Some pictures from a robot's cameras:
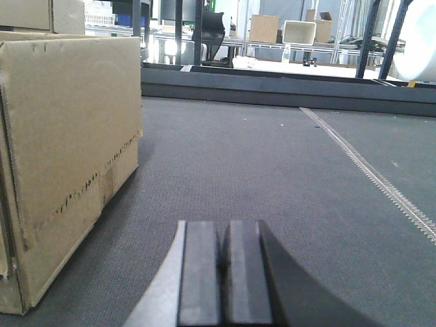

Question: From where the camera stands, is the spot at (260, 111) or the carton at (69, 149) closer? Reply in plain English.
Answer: The carton at (69, 149) is nearer.

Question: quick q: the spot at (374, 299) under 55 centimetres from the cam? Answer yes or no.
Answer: yes

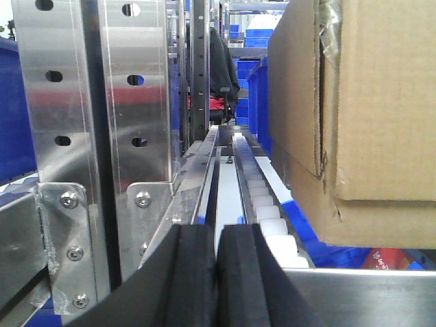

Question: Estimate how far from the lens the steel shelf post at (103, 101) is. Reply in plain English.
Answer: The steel shelf post at (103, 101) sits about 27.5 centimetres away.

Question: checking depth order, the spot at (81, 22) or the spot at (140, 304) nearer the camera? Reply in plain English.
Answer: The spot at (140, 304) is nearer.

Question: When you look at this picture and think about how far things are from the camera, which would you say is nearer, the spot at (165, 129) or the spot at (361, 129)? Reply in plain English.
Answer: The spot at (361, 129) is the nearer one.

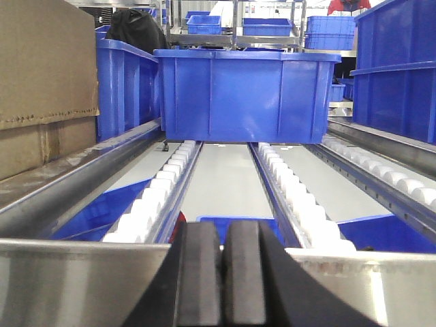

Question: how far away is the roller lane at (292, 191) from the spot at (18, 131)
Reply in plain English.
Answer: Estimated: 29.8 centimetres.

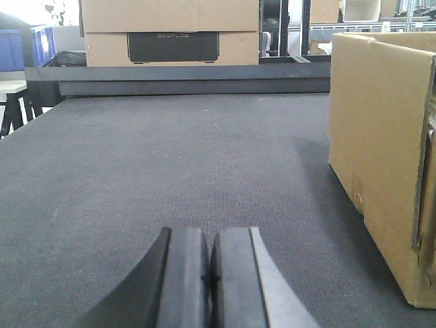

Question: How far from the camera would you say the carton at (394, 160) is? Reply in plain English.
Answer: Close to 32.1 centimetres.

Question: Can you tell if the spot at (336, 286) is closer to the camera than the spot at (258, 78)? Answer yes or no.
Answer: yes

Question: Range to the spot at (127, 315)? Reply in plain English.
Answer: It's about 7.1 centimetres away.

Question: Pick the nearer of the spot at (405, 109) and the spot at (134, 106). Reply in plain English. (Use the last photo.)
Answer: Looks like the spot at (405, 109).

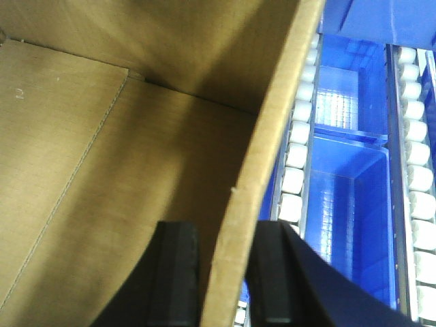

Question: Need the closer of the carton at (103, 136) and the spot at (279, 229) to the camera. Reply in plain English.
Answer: The spot at (279, 229).

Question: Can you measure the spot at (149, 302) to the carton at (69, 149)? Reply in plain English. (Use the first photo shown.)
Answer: About 25.4 centimetres.

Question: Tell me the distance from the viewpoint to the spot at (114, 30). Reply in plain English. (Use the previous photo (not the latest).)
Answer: About 97.0 centimetres.

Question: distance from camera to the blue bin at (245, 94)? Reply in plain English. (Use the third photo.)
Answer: Maybe 66.2 centimetres.

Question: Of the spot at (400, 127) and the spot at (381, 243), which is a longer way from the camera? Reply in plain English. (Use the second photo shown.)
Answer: It would be the spot at (381, 243).

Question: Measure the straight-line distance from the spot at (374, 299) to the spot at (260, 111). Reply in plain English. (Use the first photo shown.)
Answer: 65.8 centimetres or so.

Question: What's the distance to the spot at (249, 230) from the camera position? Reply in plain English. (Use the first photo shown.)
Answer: 10.4 centimetres from the camera.

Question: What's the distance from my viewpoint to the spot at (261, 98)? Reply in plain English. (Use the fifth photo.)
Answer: About 32.9 centimetres.

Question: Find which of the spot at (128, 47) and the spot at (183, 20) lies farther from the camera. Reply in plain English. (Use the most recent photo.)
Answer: I'd go with the spot at (128, 47).

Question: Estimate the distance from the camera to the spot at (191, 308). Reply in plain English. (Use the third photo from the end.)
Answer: About 7.4 centimetres from the camera.

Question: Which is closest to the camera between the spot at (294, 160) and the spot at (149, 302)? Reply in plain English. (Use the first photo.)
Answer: Looks like the spot at (149, 302).

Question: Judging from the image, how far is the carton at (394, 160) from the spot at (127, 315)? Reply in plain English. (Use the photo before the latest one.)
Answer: That's roughly 30.0 centimetres.

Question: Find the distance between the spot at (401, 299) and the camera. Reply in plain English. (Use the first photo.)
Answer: It's about 31.8 centimetres away.

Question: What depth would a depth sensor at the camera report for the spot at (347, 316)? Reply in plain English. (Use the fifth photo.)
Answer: The spot at (347, 316) sits about 6.3 centimetres away.

